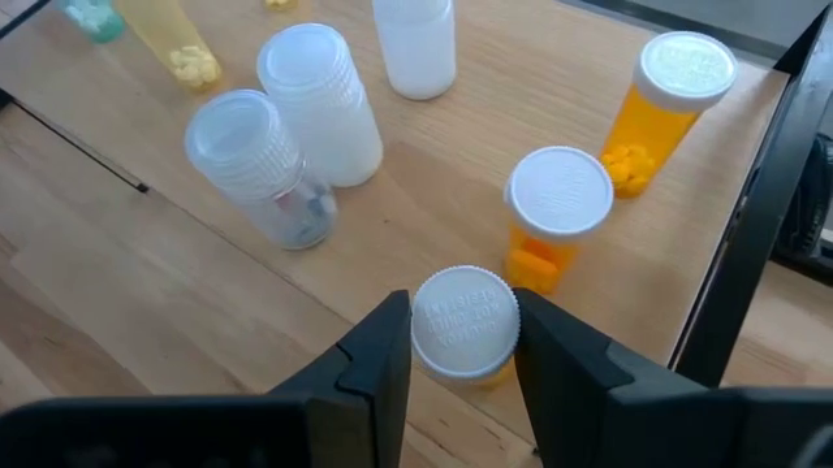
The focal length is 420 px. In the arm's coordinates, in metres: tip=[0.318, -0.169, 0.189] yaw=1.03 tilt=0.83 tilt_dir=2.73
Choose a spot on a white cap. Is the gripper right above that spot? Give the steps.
White cap: pixel (466, 316)
Where the gripper would land: (465, 305)
Error right in the image ≈ 0.001 m
Error up in the image ≈ -0.005 m
Image right, in the arm's axes = (cos(yaw), sin(yaw)) = (cos(1.03), sin(1.03)) = (0.515, 0.857)
Image up, in the arm's axes = (-sin(yaw), cos(yaw)) = (-0.857, 0.515)
Move = error right × image right + error up × image up = 0.001 × (0.515, 0.857) + (-0.005) × (-0.857, 0.515) = (0.005, -0.002) m
Goal = tip + move = (0.318, -0.169) + (0.005, -0.002) = (0.323, -0.171) m
Distance to move = √(0.005² + (-0.002)²) = 0.005 m
Lined up (within 0.02 m)? 0.005 < 0.02, so yes
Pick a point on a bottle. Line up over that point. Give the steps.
Bottle: pixel (241, 147)
Where the gripper would land: (465, 305)
Error right in the image ≈ -0.066 m
Error up in the image ≈ 0.050 m
Image right, in the arm's axes = (cos(yaw), sin(yaw)) = (cos(1.03), sin(1.03)) = (0.515, 0.857)
Image up, in the arm's axes = (-sin(yaw), cos(yaw)) = (-0.857, 0.515)
Move = error right × image right + error up × image up = -0.066 × (0.515, 0.857) + 0.050 × (-0.857, 0.515) = (-0.077, -0.031) m
Goal = tip + move = (0.318, -0.169) + (-0.077, -0.031) = (0.241, -0.200) m
Distance to move = √((-0.077)² + (-0.031)²) = 0.083 m
Lined up before the move (within 0.02 m)? 0.083 ≥ 0.02, so no
